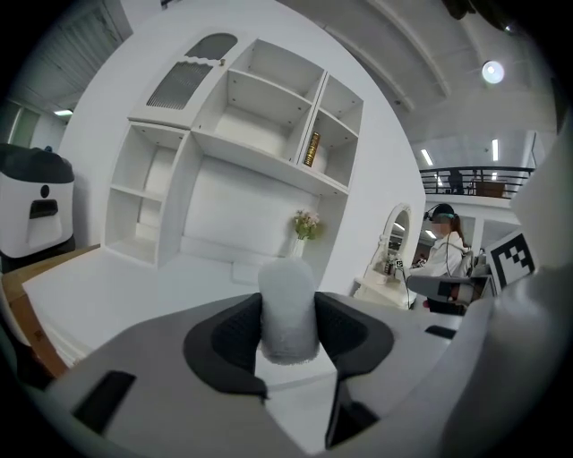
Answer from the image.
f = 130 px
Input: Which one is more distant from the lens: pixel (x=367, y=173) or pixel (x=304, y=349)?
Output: Pixel (x=367, y=173)
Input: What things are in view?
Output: In view are a gripper holding a white object, a white desk with shelves, a vase of flowers, an arched mirror, a black and white marker and ceiling lights.
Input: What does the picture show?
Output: A gripper holds a soft-looking white object in front of a white desk with shelves in a large indoor space.
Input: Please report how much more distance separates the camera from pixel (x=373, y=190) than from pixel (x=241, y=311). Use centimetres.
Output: 91.9cm
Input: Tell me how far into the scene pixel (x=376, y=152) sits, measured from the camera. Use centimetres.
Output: 94.8cm
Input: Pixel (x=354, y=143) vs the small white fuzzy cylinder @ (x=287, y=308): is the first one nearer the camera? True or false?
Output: False
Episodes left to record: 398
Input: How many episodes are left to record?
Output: There are 398 episodes left to record.
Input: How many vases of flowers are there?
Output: There is one vase of flowers.
